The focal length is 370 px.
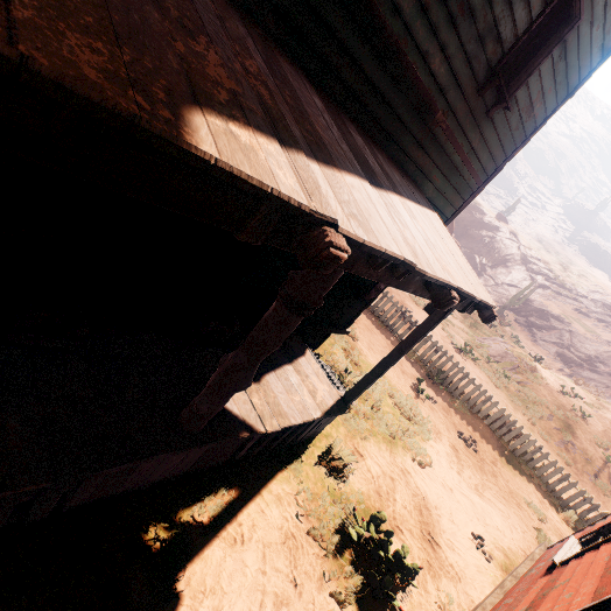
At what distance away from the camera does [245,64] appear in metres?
2.08

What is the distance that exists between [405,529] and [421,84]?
6698 millimetres

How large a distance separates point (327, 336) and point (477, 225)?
57.4 meters

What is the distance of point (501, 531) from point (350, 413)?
414cm

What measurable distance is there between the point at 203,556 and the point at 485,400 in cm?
1111

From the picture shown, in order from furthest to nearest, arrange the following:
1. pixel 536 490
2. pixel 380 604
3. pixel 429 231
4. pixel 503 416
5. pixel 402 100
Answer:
pixel 503 416, pixel 536 490, pixel 380 604, pixel 402 100, pixel 429 231

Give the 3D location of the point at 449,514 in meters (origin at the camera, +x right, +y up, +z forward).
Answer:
(2.90, -4.21, 7.41)

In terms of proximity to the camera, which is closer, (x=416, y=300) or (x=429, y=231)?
(x=429, y=231)

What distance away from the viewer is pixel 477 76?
4.86 m

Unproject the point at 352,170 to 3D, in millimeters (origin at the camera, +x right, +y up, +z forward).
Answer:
(336, 951, 2640)

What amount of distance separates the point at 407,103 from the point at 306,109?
256 centimetres

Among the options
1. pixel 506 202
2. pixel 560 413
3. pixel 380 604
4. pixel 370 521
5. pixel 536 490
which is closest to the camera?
pixel 380 604

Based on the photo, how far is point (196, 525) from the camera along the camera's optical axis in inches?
160

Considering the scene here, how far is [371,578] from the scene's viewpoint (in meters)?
4.81

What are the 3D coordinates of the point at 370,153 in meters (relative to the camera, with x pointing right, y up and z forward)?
(0.66, 1.53, 3.77)

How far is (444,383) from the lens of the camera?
42.9 ft

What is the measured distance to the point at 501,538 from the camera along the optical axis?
25.2ft

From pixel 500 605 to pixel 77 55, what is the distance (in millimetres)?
6309

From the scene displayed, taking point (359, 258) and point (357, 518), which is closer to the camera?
point (359, 258)

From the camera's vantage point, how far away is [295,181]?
5.31ft

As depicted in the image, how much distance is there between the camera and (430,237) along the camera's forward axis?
12.4ft

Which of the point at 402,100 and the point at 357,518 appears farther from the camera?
the point at 357,518

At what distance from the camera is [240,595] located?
3831 millimetres
